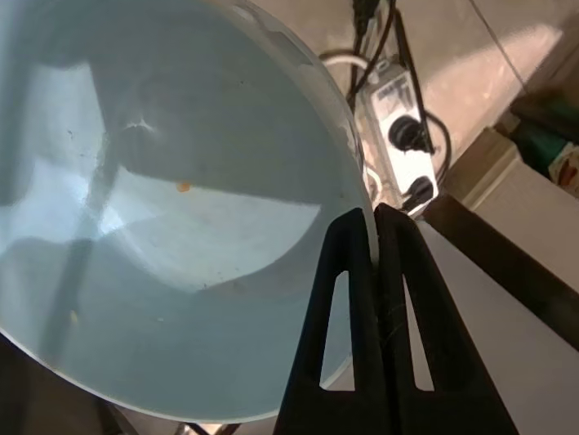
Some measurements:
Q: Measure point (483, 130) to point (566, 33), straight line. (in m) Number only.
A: 0.192
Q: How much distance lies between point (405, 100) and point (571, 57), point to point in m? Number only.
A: 0.357
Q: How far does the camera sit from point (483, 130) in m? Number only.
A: 0.824
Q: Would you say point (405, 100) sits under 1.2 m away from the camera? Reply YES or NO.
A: YES
